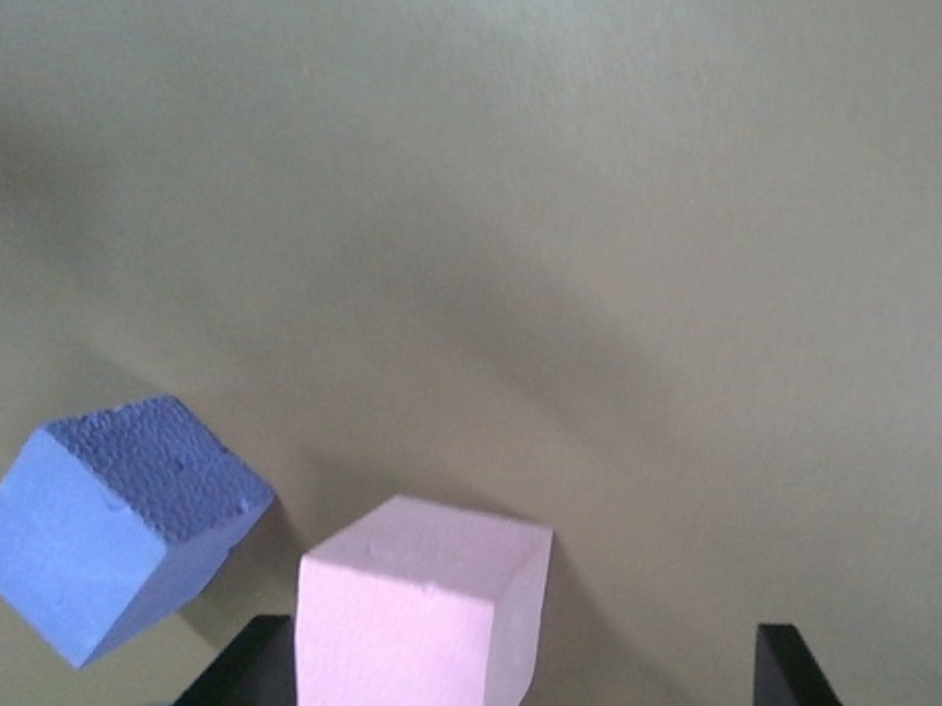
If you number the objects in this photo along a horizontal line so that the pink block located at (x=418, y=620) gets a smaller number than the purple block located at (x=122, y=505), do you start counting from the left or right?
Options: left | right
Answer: right
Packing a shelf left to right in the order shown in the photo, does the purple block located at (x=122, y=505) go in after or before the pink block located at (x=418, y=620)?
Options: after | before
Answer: before
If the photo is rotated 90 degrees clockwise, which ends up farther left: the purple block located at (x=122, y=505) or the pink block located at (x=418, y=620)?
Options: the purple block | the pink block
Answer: the pink block
